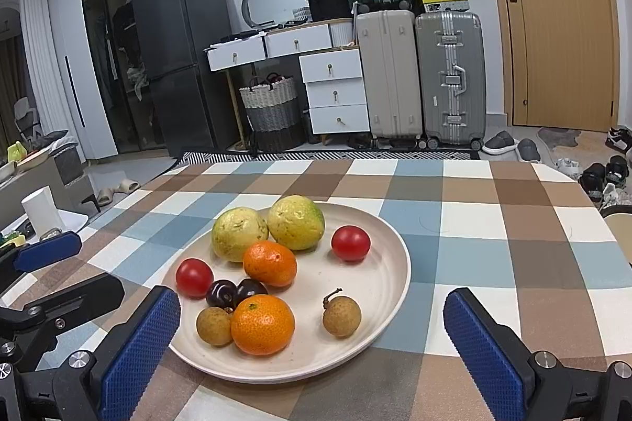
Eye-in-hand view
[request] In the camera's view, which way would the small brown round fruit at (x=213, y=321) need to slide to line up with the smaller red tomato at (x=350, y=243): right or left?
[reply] right
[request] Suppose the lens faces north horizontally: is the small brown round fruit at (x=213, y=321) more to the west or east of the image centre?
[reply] west
